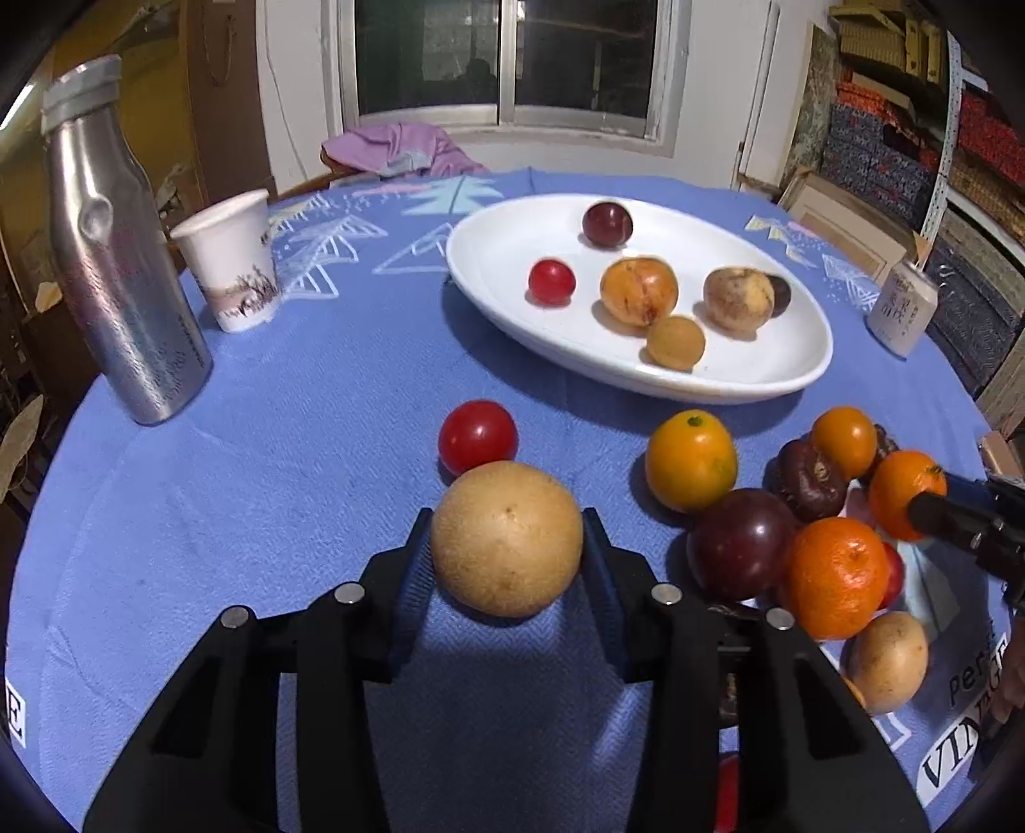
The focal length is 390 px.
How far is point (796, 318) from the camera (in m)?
0.211
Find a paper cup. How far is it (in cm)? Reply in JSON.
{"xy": [234, 260], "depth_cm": 18.6}
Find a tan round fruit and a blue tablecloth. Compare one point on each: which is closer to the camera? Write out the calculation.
Tan round fruit: at (507, 545), depth ≈ 9.4 cm
Blue tablecloth: at (257, 500), depth ≈ 13.9 cm
Compare the depths: 9.4 < 13.9
Closer to the camera: tan round fruit
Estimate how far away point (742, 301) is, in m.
0.188
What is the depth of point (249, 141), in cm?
76.8
